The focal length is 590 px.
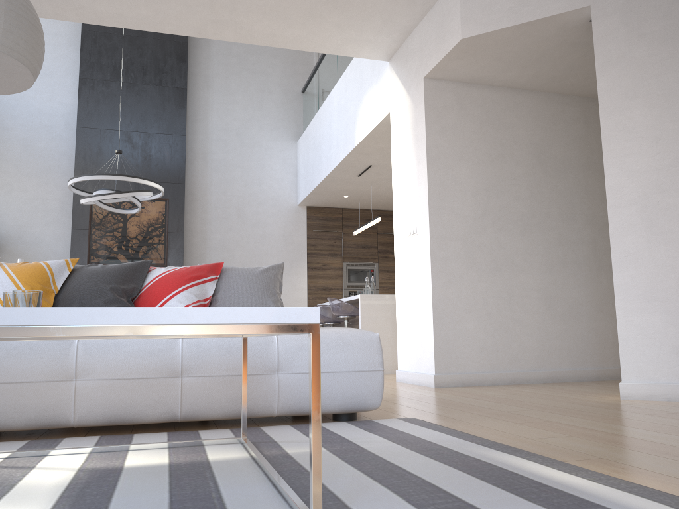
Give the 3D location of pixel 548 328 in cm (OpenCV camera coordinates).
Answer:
(172, 61, 484)

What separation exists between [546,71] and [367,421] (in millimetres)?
3443

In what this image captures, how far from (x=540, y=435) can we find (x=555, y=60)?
333 cm

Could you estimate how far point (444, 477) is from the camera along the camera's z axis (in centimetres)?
156

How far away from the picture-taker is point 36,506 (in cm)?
135

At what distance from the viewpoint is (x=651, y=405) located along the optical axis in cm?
314

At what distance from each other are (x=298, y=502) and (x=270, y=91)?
8911 millimetres

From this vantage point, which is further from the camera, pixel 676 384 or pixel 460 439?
pixel 676 384

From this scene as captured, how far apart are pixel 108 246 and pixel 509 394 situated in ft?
20.3

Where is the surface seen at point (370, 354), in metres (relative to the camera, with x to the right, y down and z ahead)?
(0.15, 0.47, 2.73)

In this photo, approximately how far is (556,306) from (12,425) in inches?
159

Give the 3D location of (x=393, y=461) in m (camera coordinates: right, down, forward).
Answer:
(0.16, 0.62, 1.77)

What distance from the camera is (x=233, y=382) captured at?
2.53m

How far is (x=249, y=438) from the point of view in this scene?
224cm

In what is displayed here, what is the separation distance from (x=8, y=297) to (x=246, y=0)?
11.7ft

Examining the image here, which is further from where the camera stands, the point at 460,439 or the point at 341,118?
the point at 341,118

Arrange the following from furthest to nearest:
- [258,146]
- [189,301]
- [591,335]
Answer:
1. [258,146]
2. [591,335]
3. [189,301]

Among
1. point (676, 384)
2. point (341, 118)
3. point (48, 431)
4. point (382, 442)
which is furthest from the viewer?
point (341, 118)

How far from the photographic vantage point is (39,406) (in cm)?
231

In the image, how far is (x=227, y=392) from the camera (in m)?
2.52

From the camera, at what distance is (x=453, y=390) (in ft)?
13.9

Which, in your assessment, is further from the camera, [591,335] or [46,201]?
[46,201]

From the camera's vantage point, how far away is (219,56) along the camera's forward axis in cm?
937
